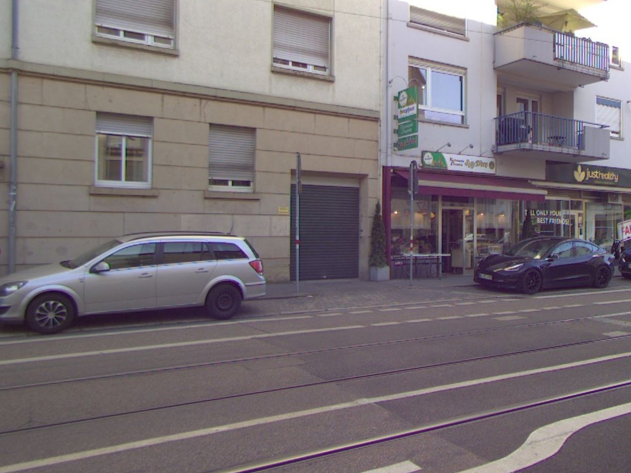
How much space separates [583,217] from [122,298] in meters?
19.7

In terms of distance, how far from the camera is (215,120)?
48.1ft

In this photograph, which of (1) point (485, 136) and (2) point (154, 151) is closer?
(2) point (154, 151)

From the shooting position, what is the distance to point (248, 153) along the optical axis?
15.1 m

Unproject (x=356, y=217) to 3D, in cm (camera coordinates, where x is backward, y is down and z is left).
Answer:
(-1664, -54, -125)

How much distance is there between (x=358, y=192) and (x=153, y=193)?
18.5 feet

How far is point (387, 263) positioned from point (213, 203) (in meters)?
5.22

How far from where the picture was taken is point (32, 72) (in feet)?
42.3

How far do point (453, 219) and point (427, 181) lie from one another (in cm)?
665

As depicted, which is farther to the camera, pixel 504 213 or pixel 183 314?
pixel 504 213

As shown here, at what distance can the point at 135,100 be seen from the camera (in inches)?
541

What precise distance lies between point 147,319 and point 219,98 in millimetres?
6367

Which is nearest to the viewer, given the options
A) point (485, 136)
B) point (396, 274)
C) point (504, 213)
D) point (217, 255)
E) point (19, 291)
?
point (19, 291)

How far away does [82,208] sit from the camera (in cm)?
1337

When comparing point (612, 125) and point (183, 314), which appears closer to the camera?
point (183, 314)

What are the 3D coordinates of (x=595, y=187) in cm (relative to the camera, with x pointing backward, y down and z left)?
(-2237, -197, -1183)

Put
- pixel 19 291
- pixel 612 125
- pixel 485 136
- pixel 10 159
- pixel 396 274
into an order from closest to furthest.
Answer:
pixel 19 291
pixel 10 159
pixel 396 274
pixel 485 136
pixel 612 125

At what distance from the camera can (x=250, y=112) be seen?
48.7ft

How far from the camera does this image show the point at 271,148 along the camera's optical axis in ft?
49.6

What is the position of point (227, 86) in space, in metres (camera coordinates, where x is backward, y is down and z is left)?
(-14.62, -3.66, 2.15)

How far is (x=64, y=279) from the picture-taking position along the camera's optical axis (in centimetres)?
961

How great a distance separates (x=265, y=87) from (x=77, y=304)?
24.7 ft

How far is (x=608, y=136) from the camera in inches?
824
